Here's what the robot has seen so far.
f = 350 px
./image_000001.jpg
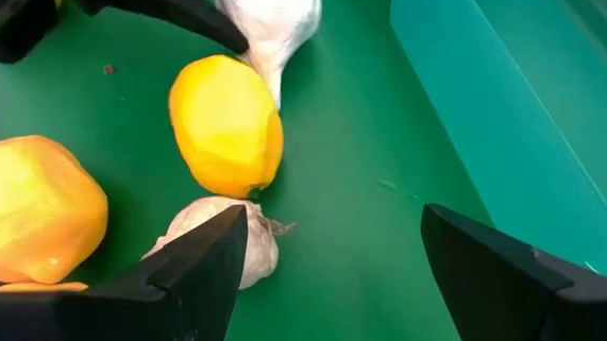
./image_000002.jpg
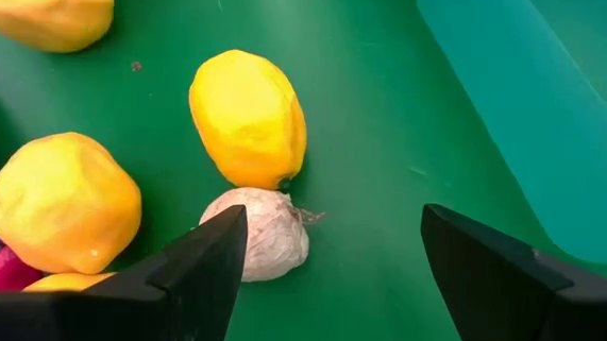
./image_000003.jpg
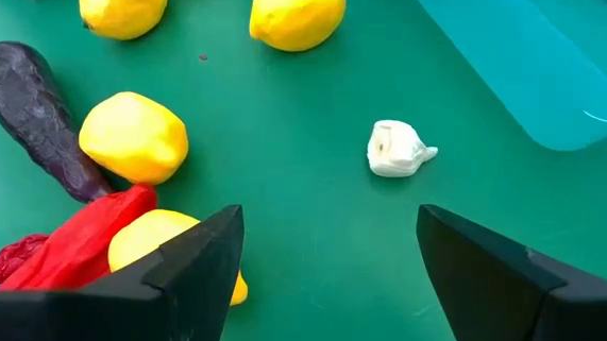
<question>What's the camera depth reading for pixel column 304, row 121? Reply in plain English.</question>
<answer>It's roughly 244 mm from the lens.</answer>
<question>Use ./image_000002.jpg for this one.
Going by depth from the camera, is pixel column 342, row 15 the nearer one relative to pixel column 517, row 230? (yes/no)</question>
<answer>no</answer>
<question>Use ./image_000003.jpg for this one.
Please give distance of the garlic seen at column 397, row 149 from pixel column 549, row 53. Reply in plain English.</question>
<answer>~90 mm</answer>
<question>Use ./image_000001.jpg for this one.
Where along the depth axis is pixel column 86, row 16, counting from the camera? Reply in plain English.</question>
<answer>Depth: 230 mm.</answer>
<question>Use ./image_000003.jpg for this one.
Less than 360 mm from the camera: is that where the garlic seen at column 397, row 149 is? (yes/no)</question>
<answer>yes</answer>
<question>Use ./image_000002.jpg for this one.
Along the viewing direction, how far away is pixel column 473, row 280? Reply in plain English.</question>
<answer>The camera is 80 mm from pixel column 473, row 280.</answer>
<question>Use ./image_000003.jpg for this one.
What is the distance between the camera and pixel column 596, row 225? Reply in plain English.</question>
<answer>I'd estimate 198 mm.</answer>
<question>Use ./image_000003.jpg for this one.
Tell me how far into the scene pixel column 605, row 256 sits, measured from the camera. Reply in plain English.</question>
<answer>Roughly 192 mm from the viewpoint.</answer>
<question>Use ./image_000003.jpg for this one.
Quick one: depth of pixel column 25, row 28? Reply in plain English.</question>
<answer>Approximately 312 mm.</answer>
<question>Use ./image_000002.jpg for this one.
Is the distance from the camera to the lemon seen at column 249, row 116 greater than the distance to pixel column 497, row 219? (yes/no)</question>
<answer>no</answer>
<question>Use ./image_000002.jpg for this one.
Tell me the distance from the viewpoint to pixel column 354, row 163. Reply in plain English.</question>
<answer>Approximately 186 mm.</answer>
